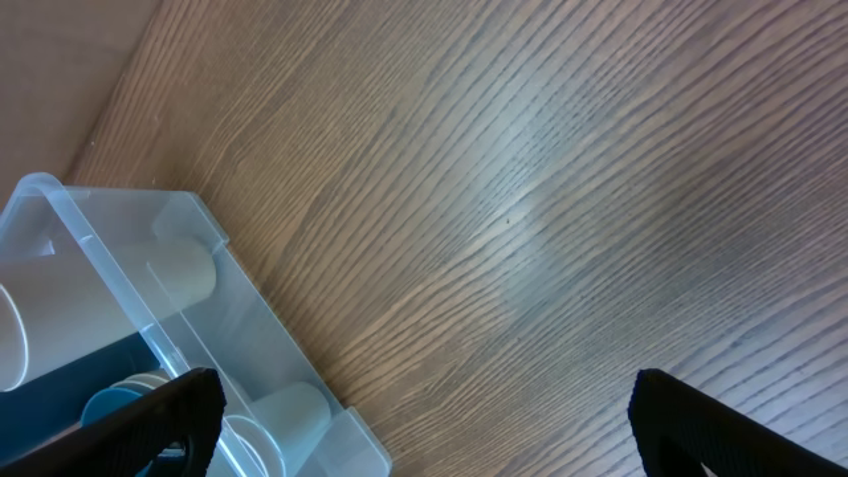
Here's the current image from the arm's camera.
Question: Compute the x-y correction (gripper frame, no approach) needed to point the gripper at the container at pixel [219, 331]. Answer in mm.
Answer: 185 mm left; 170 mm down

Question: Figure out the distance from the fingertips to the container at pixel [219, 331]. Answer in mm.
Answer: 352 mm

